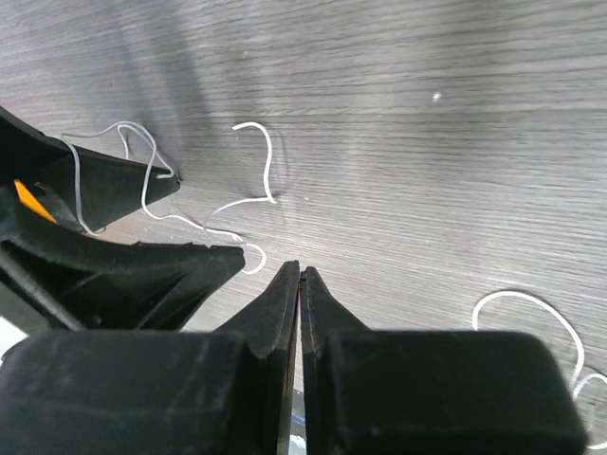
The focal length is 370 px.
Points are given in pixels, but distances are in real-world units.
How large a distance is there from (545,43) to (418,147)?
57mm

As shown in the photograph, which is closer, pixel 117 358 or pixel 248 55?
pixel 117 358

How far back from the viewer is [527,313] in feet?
0.598

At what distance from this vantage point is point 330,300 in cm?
10.3

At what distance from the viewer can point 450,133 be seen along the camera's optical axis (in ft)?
0.498

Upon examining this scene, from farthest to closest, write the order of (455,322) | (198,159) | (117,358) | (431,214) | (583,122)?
(198,159)
(455,322)
(431,214)
(583,122)
(117,358)

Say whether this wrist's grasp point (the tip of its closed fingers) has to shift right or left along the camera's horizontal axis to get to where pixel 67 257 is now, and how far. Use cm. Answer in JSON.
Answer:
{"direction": "left", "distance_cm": 7.6}

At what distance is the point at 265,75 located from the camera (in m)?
0.180

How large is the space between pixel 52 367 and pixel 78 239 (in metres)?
0.119

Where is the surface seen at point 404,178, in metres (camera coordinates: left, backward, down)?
(-0.047, -0.174, -0.023)

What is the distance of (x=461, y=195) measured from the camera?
0.165m

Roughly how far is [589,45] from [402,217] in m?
0.098

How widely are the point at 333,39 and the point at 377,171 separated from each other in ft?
0.203

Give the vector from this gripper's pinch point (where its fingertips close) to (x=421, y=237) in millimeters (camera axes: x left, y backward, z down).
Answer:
(-62, -39, -13)

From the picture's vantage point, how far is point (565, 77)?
122 mm

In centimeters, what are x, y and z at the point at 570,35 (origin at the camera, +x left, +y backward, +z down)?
(-8.4, -11.6, -6.0)

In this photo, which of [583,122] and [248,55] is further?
[248,55]

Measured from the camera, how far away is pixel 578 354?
18.1 centimetres

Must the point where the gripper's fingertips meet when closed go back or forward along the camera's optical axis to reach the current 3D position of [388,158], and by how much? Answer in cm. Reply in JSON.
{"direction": "forward", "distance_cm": 2.3}

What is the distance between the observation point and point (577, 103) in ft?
0.409

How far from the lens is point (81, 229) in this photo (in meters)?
0.234

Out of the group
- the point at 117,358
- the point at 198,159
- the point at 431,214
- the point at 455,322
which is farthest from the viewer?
the point at 198,159

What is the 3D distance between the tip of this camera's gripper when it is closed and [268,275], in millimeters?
132

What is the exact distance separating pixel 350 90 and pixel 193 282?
119 millimetres

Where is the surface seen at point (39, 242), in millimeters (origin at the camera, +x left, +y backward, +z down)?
(82, -114, 5)

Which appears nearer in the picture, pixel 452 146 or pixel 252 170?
pixel 452 146

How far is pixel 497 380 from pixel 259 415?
0.038 meters
